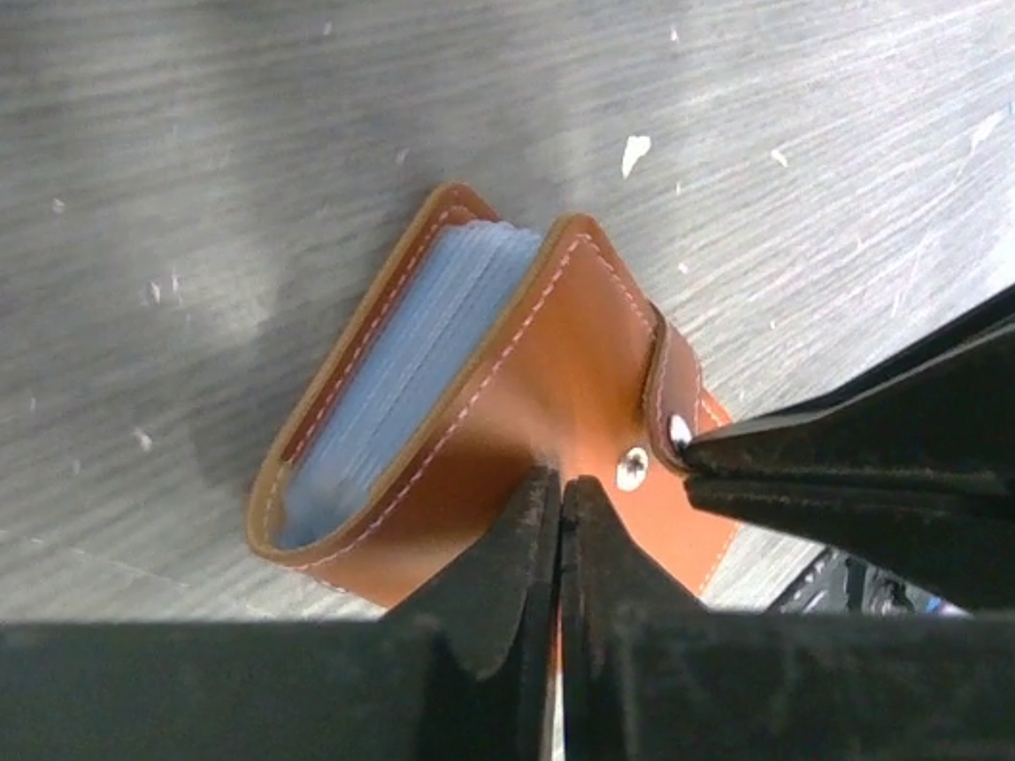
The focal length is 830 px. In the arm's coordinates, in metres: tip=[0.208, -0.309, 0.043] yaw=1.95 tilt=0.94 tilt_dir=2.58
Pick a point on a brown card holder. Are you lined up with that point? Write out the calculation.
Brown card holder: at (577, 391)
Going straight down, the gripper lands at: (444, 439)
Error right in the image ~ 0.005 m
Error up in the image ~ 0.017 m
Image right, in the arm's axes = (cos(yaw), sin(yaw)) = (cos(1.95), sin(1.95)) = (-0.370, 0.929)
Image up, in the arm's axes = (-sin(yaw), cos(yaw)) = (-0.929, -0.370)
Move = error right * image right + error up * image up = 0.005 * (-0.370, 0.929) + 0.017 * (-0.929, -0.370) = (-0.018, -0.002) m
New position = tip + move = (0.208, -0.309) + (-0.018, -0.002) = (0.190, -0.311) m
Distance to move = sqrt((-0.018)**2 + (-0.002)**2) = 0.018 m
Lined up (within 0.02 m)? 0.018 < 0.02, so yes
